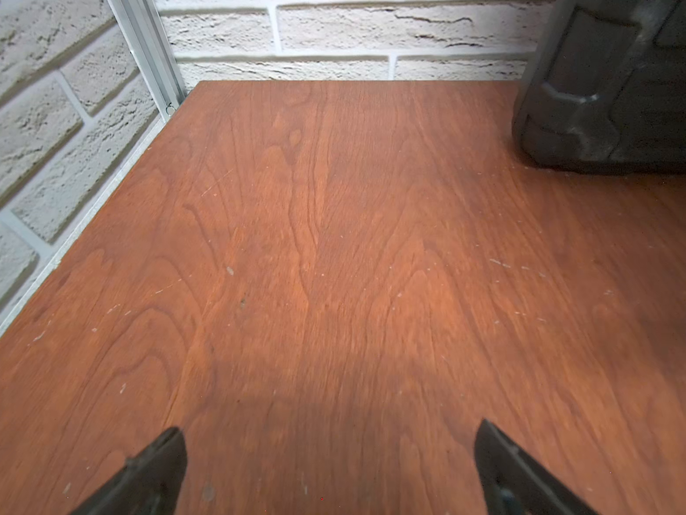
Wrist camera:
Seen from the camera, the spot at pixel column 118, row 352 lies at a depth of 17 centimeters.
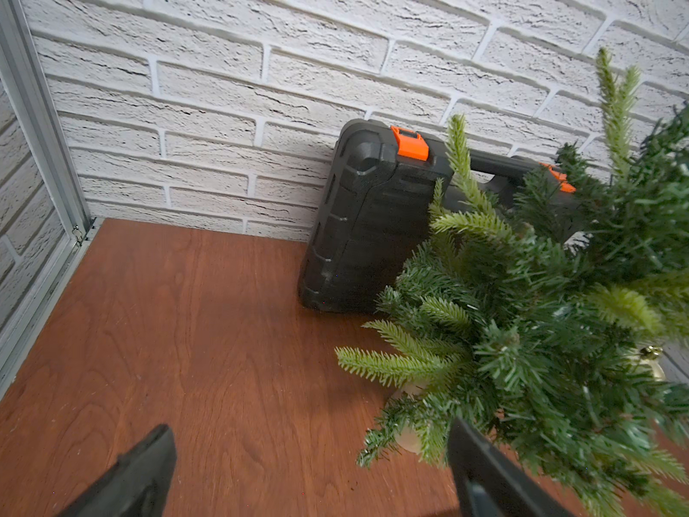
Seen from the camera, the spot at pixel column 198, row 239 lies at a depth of 51 centimeters.
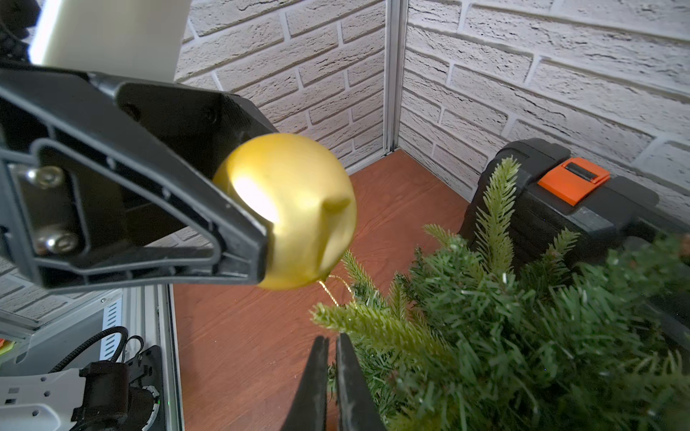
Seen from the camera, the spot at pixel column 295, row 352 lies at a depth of 45 centimeters.
